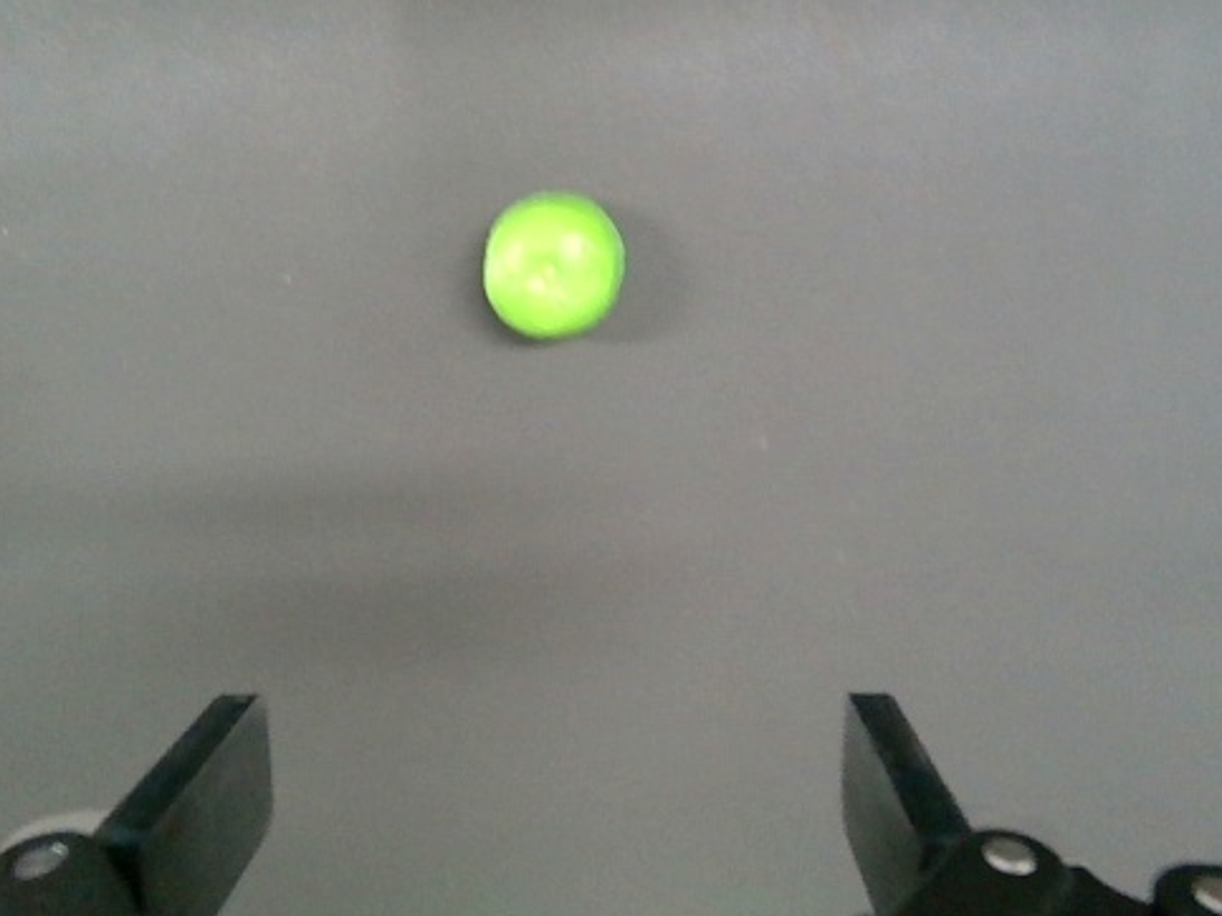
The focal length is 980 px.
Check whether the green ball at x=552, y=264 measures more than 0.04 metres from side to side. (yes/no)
yes
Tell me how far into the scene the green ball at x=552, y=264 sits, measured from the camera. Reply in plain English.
The green ball at x=552, y=264 sits about 0.475 metres away.
